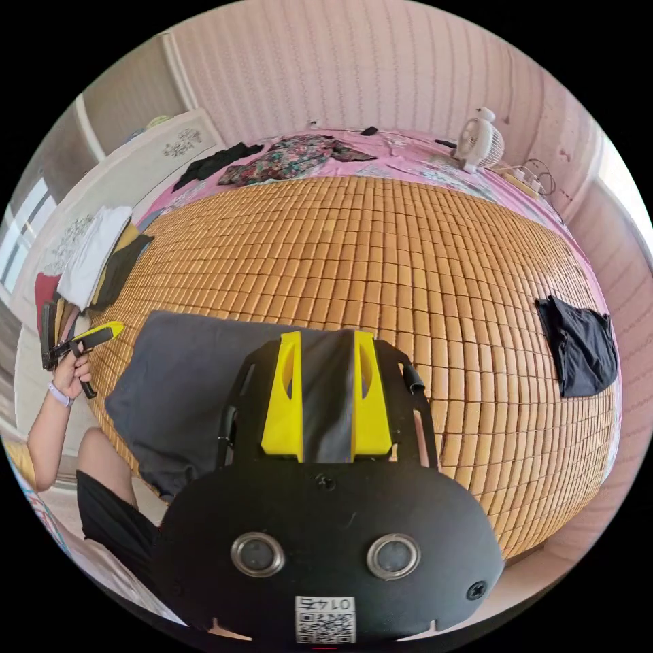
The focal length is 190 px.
Judge whether the surface at 486,343 lies more than 0.092 metres away from the camera. Answer yes or no. Answer: Yes.
Please tell me the depth of the surface at 201,309 as seen from the camera. I need it in metres. Answer: 0.290
distance from camera to the surface at 239,335? I need it in metres. Answer: 0.249
Which is farther away in this picture, the surface at 270,175 or the surface at 441,320? Answer: surface at 270,175
Based on this photo, what's the distance between the surface at 390,224 and the surface at 270,175? I need it in metres. Answer: 0.444
Need depth of the surface at 390,224 from the camera. I need it in metres. Answer: 0.308
Checking: how far is the surface at 239,335 from the surface at 441,320? I need it in metres. Answer: 0.271
